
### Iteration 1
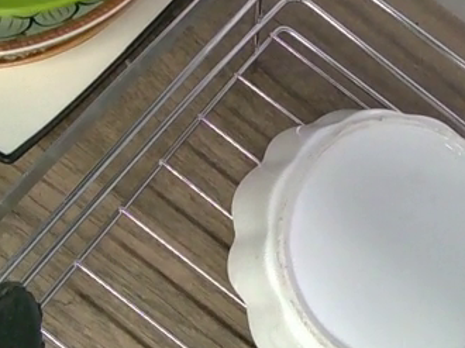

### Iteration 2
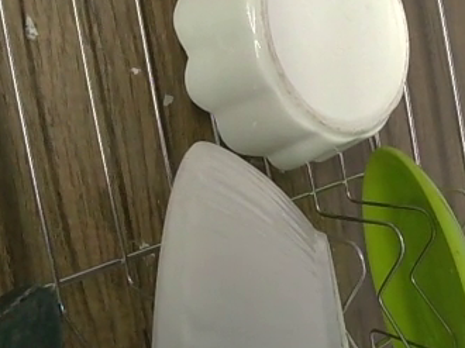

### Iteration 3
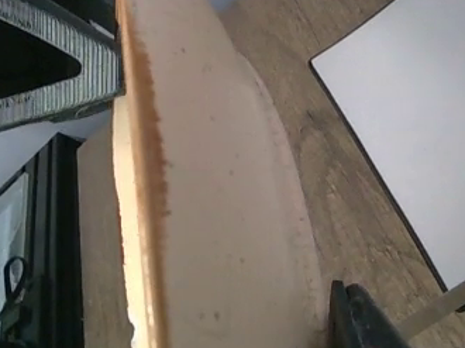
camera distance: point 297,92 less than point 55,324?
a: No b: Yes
b
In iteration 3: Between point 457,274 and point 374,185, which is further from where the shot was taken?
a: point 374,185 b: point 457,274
a
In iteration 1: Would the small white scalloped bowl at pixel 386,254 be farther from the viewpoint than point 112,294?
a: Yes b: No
b
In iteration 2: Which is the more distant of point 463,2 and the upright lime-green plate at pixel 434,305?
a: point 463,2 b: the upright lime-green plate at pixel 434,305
a
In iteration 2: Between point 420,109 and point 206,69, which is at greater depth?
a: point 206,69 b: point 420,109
b
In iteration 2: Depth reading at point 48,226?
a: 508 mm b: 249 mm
b
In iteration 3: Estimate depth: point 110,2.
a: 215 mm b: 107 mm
a
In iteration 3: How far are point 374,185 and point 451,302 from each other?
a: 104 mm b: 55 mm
a
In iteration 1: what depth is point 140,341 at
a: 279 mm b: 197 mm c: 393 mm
a
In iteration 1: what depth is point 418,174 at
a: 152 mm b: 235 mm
b
